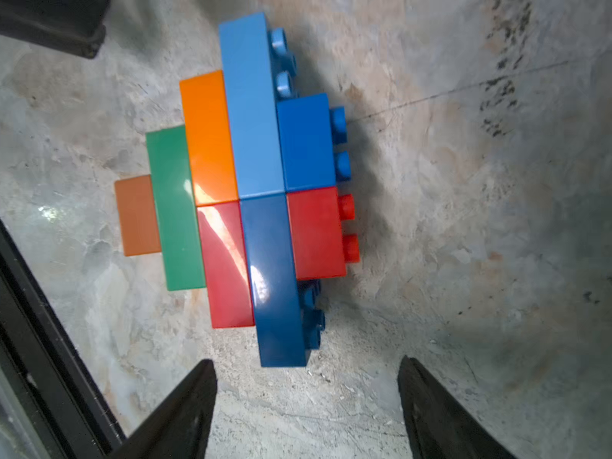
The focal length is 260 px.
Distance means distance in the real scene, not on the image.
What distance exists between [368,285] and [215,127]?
0.10 meters

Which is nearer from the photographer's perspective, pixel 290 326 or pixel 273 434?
pixel 290 326

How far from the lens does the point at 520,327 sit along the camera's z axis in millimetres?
116

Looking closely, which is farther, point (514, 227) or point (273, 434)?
point (273, 434)

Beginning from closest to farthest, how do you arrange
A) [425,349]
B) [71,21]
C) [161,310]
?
1. [71,21]
2. [425,349]
3. [161,310]

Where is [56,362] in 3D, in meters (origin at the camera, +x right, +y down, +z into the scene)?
(-0.163, 0.081, 0.164)

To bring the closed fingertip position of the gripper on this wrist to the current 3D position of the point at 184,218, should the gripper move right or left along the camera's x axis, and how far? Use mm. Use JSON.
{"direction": "left", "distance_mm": 50}

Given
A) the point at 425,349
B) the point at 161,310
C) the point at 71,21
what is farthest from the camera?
the point at 161,310

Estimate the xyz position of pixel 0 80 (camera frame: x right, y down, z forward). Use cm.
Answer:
(-19.4, -8.8, 15.8)

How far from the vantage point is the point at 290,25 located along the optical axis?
124 millimetres

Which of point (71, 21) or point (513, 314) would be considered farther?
point (513, 314)

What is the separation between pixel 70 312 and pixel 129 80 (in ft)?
0.45

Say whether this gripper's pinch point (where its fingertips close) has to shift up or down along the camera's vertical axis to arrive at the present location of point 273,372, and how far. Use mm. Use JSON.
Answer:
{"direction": "down", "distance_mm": 21}

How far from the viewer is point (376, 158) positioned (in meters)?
0.12

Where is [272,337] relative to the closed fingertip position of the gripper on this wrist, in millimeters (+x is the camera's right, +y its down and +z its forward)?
(-11, -10, 6)

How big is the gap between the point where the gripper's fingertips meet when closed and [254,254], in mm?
45

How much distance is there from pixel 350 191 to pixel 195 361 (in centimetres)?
12.3

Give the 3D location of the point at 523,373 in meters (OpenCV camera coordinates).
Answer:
(0.096, 0.059, 0.117)

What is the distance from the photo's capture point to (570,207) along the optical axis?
110 mm

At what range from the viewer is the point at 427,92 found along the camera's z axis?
0.381 feet

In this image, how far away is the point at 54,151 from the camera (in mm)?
154

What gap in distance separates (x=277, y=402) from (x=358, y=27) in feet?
0.59

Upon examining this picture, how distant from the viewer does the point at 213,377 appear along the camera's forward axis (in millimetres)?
95

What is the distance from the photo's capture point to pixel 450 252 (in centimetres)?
11.9

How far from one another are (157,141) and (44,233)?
120 mm

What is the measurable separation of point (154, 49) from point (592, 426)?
267 mm

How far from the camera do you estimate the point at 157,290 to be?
0.15m
